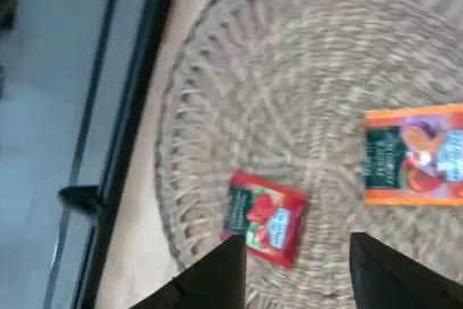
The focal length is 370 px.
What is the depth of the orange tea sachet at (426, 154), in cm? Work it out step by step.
Actual size ≈ 6.3 cm
Opposite edges: (426, 203), (427, 106)
Size in pixels = √((427 - 426)² + (203 - 106)²) = 97 px
Depth = focal length · actual size / size in pixels = 370 · 6.3 / 97 = 24.0 cm
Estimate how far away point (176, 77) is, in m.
0.361
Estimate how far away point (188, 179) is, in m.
0.362
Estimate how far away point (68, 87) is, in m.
2.030
